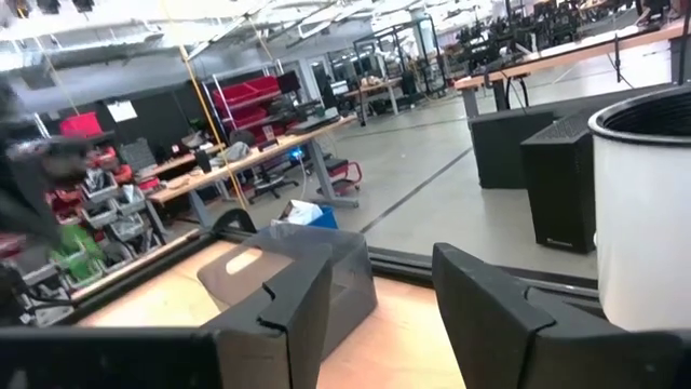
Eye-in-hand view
Q1. how far left right up down to get on the white cylinder at pixel <641, 155>
In cm, please. Format: JSON Count right and up as positive.
A1. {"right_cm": 8.7, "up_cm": 2.8}

Q2. Give the along-axis distance from the fingertip plane to the white cylinder at pixel <641, 155>. In cm, please. Format: JSON
A2. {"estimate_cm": 1.7}

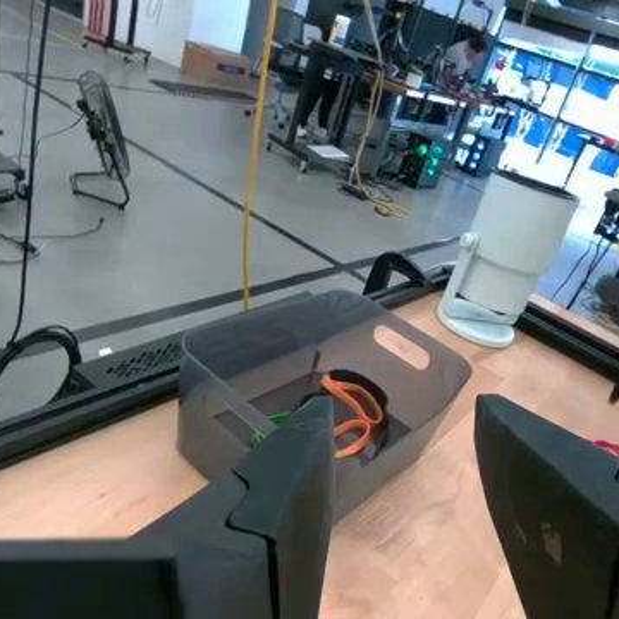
Q3. Give the along-axis distance from the fingertip plane to the dark grey bin at pixel <260, 355>. In cm, please. Format: JSON
A3. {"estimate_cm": 29.9}

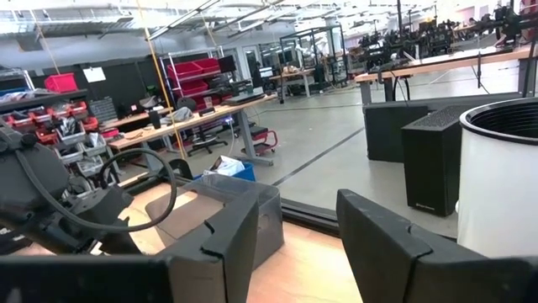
Q4. Give the along-axis distance from the fingertip plane to the white cylinder at pixel <498, 211>. In cm, please. Format: JSON
A4. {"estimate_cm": 1.5}

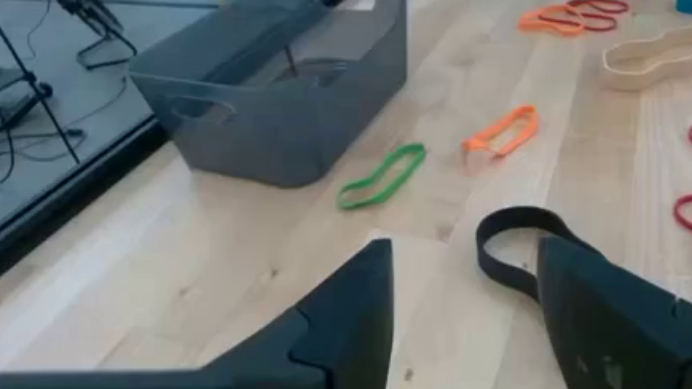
Q5. Give the along-axis distance from the fingertip plane to the dark grey bin at pixel <262, 123>. In cm, please. Format: JSON
A5. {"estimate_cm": 20.8}

